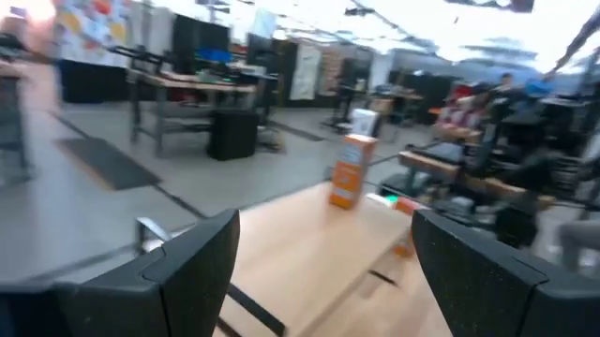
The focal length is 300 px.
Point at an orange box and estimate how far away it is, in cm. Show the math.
Position in the image: (351, 168)
Edges: (340, 205), (361, 136)
Span in pixels = sqrt((361 - 340)**2 + (205 - 136)**2) = 72 px
True span ~ 12.6 cm
Distance from the camera = focal length * true span / span in pixels = 300 * 12.6 / 72 = 52.5 cm
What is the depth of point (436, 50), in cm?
506.3
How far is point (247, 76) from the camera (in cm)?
409.0
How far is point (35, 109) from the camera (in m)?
3.853
